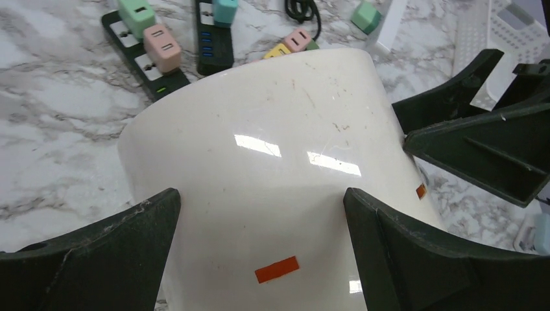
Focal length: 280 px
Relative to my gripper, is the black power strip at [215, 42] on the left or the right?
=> left
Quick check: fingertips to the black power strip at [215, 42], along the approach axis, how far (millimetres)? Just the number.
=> 290
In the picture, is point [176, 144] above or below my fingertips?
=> above
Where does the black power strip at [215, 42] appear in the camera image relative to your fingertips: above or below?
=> above
